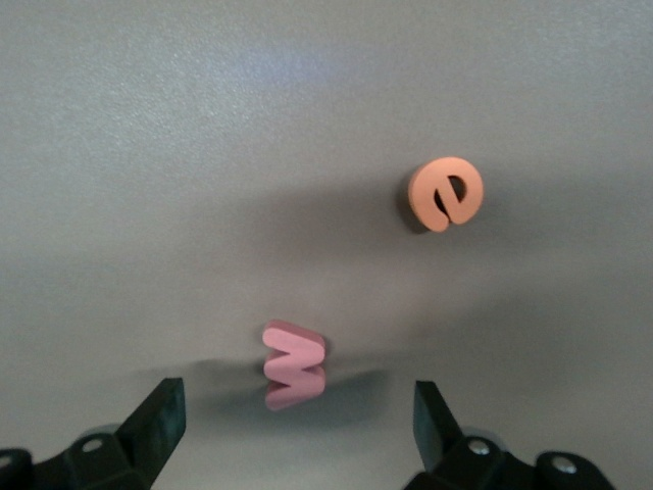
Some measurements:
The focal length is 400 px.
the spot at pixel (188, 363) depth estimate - 16.3 cm
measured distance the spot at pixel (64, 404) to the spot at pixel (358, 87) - 17.6 cm
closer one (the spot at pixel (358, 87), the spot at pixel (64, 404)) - the spot at pixel (358, 87)
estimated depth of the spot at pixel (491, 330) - 16.1 cm
